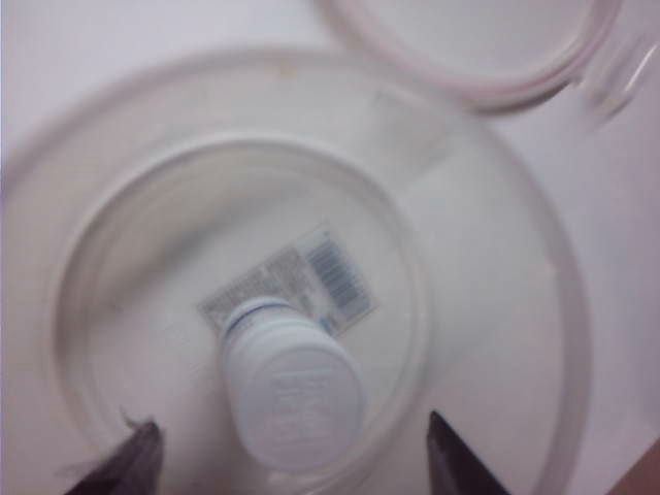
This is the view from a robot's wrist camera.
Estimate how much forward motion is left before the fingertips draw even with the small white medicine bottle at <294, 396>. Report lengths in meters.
Still 0.014 meters.
